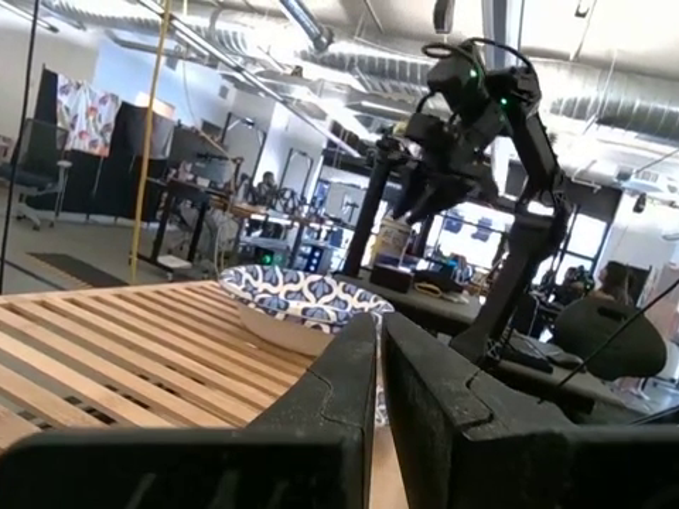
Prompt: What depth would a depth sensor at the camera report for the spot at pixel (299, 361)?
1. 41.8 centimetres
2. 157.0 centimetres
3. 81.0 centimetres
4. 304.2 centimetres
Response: 1. 41.8 centimetres

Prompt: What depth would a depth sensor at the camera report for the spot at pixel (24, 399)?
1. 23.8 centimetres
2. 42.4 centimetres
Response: 1. 23.8 centimetres

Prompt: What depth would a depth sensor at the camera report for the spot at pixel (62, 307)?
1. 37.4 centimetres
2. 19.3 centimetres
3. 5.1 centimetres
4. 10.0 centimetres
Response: 1. 37.4 centimetres

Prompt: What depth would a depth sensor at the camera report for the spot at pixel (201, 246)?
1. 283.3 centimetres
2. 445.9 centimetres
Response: 2. 445.9 centimetres

